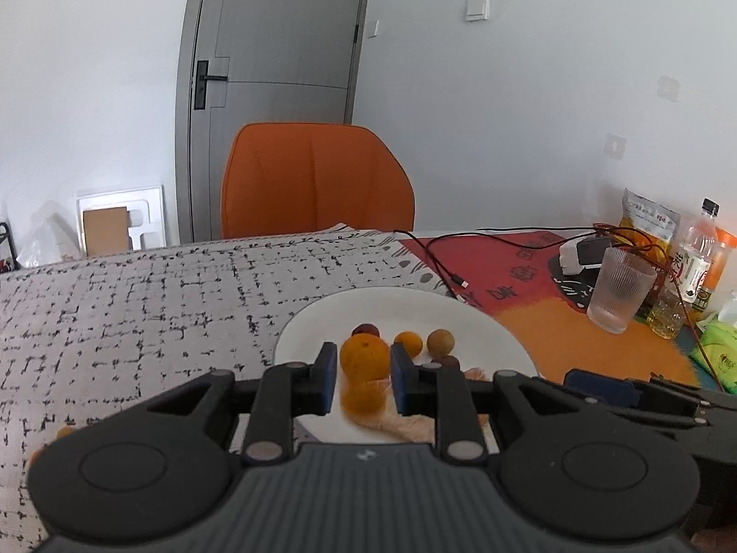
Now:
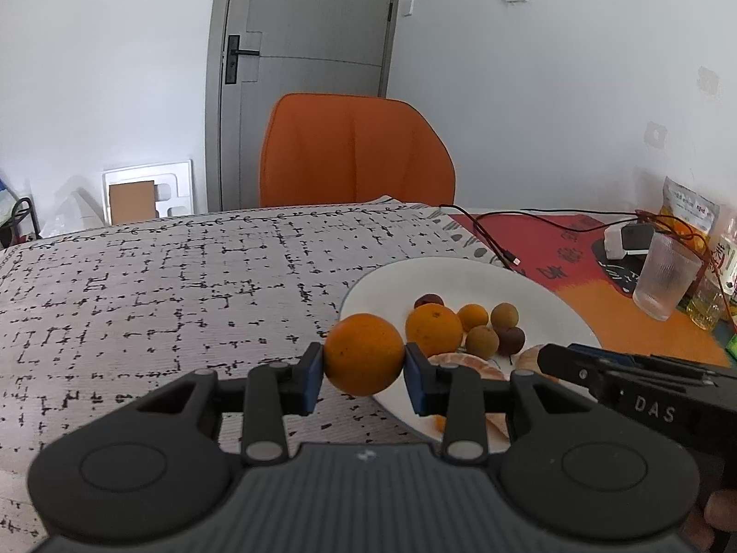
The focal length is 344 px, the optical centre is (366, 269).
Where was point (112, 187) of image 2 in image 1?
[86, 213]
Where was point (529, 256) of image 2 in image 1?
[479, 278]
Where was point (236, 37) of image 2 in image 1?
[205, 62]
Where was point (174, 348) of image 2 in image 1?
[135, 377]
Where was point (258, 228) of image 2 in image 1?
[215, 261]
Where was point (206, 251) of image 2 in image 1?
[166, 284]
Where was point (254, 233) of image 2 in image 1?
[211, 266]
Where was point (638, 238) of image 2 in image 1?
[595, 252]
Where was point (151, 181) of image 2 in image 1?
[123, 207]
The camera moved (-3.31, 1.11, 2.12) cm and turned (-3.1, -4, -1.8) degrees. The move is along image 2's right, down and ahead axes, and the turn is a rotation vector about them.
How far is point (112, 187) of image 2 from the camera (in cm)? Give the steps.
Same point in image 1: (86, 213)
Lens distortion: too large to triangulate
Estimated depth ~ 123.8 cm
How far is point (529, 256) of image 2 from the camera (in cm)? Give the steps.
Same point in image 1: (479, 278)
Lens distortion: too large to triangulate
Estimated depth ~ 44.8 cm
